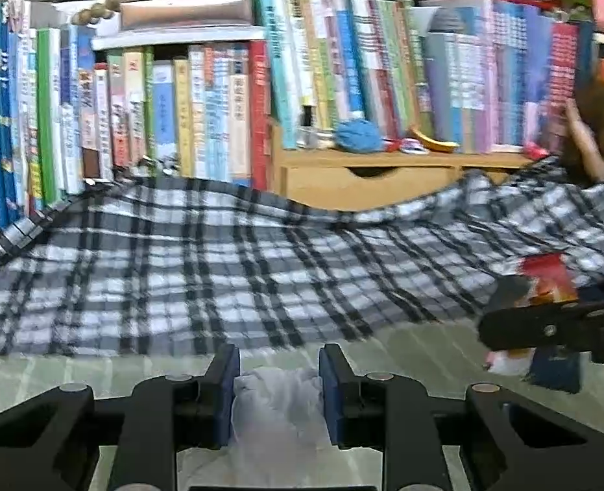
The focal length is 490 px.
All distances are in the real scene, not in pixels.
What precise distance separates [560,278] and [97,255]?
0.466 meters

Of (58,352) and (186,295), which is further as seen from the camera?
(186,295)

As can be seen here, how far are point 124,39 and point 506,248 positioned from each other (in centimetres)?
52.0

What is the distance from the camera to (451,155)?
2.145ft

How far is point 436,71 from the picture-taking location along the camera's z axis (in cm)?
63.5

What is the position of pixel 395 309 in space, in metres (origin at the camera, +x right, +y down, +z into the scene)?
(0.084, 0.057, 0.430)

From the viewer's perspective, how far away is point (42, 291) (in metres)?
0.432

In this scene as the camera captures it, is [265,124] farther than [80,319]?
Yes

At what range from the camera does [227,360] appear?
0.409ft

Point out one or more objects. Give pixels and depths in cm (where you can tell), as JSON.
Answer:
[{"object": "wooden drawer box", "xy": [351, 181], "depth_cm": 61.6}, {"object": "packet", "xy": [549, 278], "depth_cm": 21.7}, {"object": "crumpled white tissue", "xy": [276, 411]}]

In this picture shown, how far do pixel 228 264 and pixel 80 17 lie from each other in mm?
367

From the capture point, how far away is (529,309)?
0.195m

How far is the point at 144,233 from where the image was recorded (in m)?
0.550

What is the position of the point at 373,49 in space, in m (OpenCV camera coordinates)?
(0.100, -0.269, 0.630)

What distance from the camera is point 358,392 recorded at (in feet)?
0.344

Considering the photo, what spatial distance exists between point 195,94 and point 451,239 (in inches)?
14.28

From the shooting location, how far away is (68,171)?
0.540 meters

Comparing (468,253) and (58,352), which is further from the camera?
(468,253)
